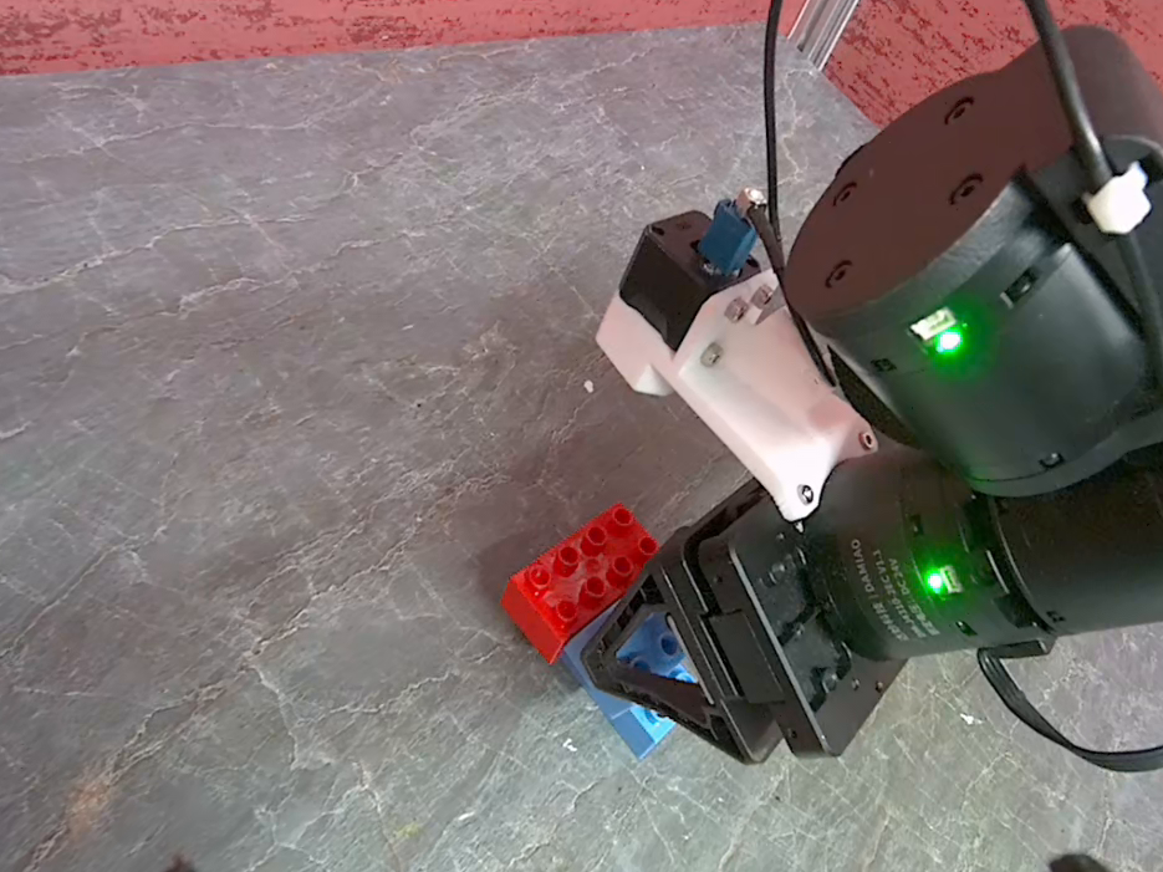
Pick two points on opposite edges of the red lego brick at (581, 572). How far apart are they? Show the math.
Physical span: about 6.3 cm
Edges: (523, 631), (634, 519)
Span in pixels = sqrt((634 - 523)^2 + (631 - 519)^2) = 158 px
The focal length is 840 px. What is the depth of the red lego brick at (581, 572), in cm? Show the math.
Depth = focal length * physical span / span in pixels = 840 * 6.3 / 158 = 33.5 cm
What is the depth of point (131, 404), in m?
0.348
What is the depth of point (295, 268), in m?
0.422
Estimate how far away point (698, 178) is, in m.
0.608
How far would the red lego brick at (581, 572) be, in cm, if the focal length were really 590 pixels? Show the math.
Depth = focal length * physical span / span in pixels = 590 * 6.3 / 158 = 23.5 cm
